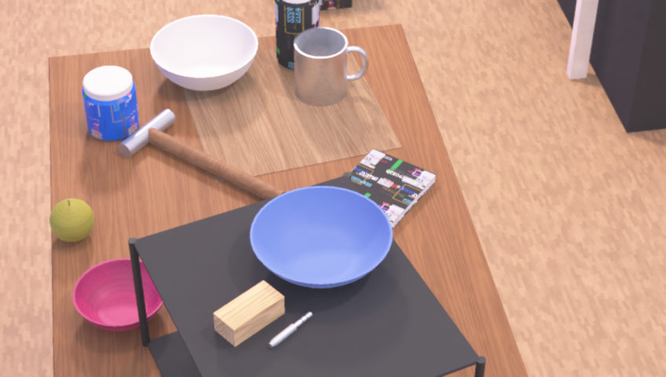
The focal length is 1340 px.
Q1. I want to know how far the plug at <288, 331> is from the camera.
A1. approx. 5.2 feet

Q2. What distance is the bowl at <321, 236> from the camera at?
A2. approx. 5.6 feet

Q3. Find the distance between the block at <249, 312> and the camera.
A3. approx. 5.2 feet

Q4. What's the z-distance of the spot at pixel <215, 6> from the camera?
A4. approx. 12.9 feet

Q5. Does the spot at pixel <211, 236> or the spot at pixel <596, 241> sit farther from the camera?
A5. the spot at pixel <596, 241>

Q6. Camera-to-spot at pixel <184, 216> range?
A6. approx. 6.7 feet

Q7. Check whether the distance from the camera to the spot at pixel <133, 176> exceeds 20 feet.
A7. no

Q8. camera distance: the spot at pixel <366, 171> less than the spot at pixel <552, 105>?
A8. yes

